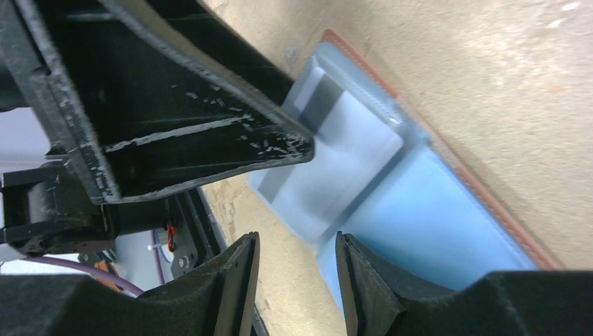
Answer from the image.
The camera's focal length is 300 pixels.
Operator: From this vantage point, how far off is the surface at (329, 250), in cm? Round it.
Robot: 17 cm
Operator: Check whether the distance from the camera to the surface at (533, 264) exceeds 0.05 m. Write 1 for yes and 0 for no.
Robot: 1
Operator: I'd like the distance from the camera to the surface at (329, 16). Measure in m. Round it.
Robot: 0.17 m
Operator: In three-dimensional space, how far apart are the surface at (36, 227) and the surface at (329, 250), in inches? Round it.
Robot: 11 in
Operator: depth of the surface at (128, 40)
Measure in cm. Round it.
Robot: 10 cm
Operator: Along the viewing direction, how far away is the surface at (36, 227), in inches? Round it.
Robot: 11 in
